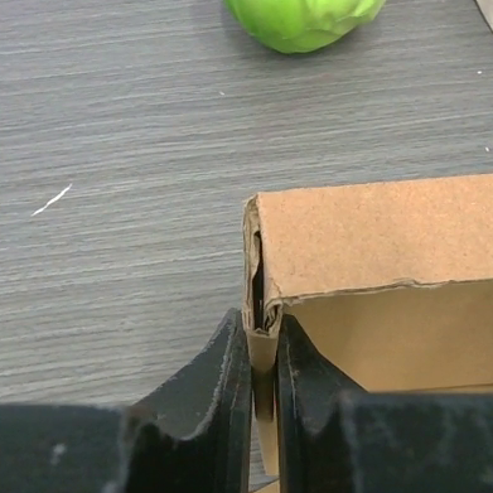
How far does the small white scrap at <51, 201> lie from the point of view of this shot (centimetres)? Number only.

25.8

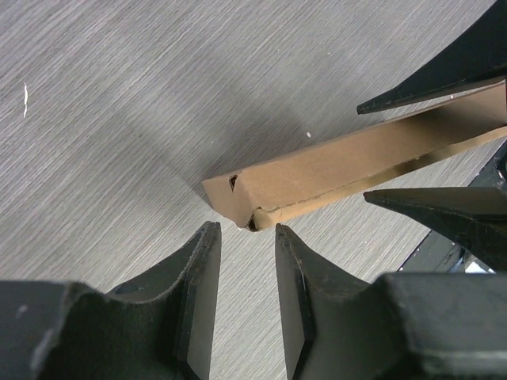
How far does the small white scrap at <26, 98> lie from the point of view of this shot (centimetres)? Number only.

23.6

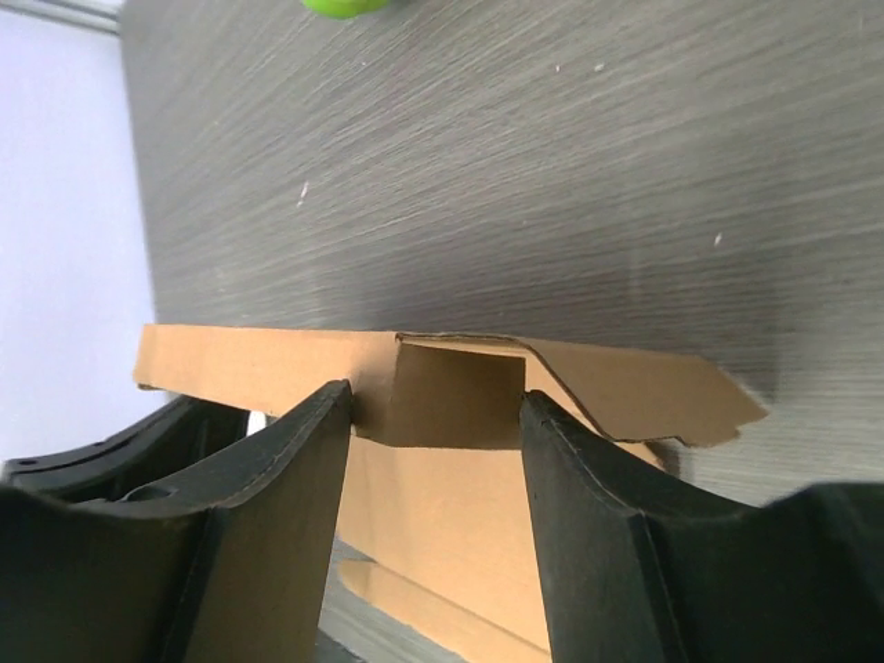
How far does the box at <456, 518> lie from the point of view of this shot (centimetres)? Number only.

31.9

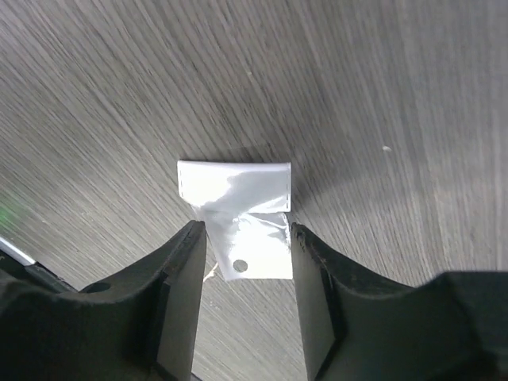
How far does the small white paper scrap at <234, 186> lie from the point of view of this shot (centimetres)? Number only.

14.6

